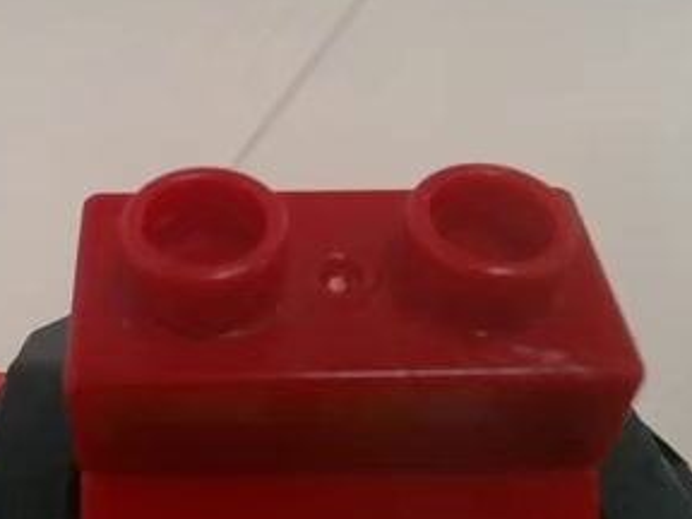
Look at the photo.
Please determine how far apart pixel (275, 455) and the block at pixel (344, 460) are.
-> 0.5 centimetres
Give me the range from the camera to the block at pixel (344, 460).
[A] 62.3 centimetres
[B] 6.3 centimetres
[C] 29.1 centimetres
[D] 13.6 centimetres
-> [B]
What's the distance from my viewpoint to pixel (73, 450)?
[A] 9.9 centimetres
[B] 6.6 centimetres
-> [B]
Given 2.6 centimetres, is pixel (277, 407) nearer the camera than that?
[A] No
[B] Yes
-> [A]
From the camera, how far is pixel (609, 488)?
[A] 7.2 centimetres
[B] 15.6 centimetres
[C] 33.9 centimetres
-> [A]
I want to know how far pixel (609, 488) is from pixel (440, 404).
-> 1.7 centimetres
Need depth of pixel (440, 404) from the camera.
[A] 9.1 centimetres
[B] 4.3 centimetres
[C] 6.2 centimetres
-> [C]
